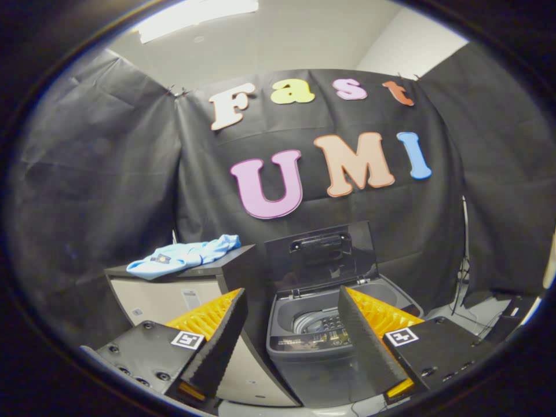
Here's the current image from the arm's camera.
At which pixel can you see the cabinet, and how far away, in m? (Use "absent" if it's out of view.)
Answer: <164, 299>, 0.320 metres
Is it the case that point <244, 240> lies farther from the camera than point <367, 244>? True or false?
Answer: true
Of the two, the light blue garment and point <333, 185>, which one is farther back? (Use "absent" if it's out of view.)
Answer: Point <333, 185>, I'd say.
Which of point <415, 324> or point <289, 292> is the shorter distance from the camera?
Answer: I'd say point <415, 324>.
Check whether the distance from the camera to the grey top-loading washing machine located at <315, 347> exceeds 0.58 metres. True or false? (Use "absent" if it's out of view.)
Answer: false
